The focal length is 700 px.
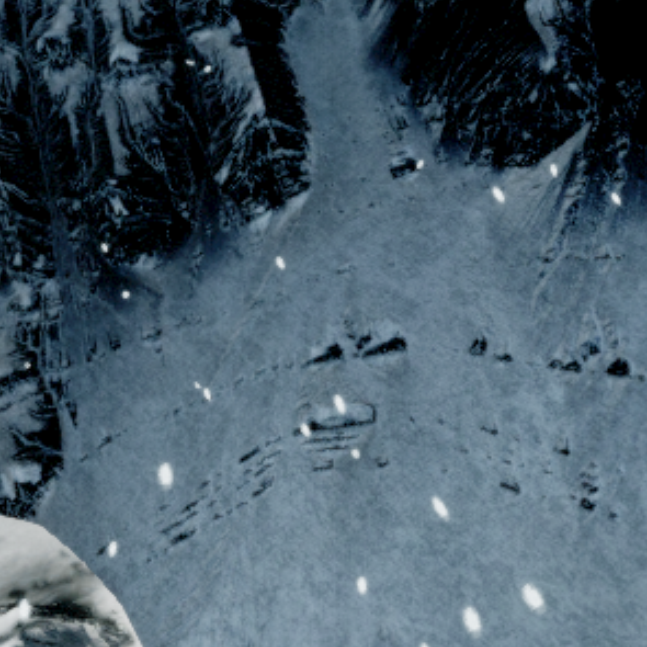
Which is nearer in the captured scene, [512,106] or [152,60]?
[512,106]

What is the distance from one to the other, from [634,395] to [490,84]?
202 centimetres

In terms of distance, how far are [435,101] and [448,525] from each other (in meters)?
2.58

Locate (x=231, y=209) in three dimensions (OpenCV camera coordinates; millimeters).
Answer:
(-604, -748, 4572)

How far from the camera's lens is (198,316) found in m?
4.39

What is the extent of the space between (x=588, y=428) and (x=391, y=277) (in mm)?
1345

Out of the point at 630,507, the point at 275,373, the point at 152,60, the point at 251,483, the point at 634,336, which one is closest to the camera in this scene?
the point at 630,507

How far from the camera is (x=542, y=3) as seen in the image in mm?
4023

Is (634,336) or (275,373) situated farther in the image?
(275,373)

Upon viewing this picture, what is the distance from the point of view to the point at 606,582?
9.90 feet

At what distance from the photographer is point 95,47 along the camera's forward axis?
514cm

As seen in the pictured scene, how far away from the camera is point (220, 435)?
13.0 ft

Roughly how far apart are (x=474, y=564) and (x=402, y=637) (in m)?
0.46

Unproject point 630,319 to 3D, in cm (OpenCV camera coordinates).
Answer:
(151, -2, 347)

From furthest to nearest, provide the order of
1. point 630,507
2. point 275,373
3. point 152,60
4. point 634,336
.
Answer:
point 152,60 > point 275,373 > point 634,336 > point 630,507

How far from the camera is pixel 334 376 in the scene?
3.87 metres

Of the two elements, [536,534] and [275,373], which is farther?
[275,373]

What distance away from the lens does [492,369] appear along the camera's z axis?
3.62 m

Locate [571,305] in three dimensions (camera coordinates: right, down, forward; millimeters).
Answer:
(1273, -93, 3615)

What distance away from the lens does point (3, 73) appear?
5420 mm

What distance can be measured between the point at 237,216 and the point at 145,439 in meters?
1.52

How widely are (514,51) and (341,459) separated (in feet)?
8.38

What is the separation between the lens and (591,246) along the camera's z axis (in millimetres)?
3689
